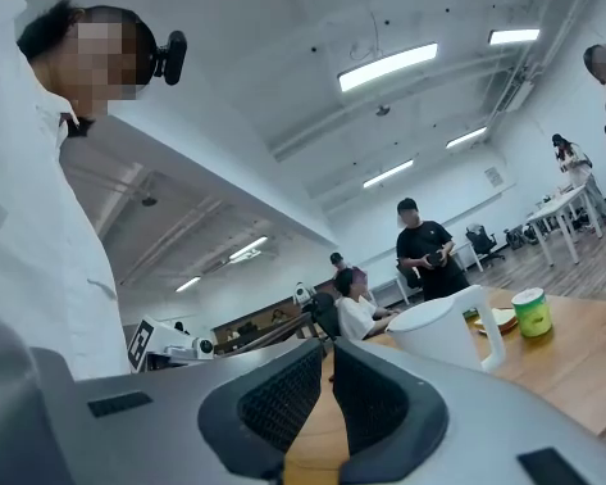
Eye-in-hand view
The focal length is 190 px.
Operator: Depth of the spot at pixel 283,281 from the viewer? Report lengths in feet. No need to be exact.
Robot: 19
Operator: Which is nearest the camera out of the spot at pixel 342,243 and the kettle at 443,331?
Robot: kettle at 443,331
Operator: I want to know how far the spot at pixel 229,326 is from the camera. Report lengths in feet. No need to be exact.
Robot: 20
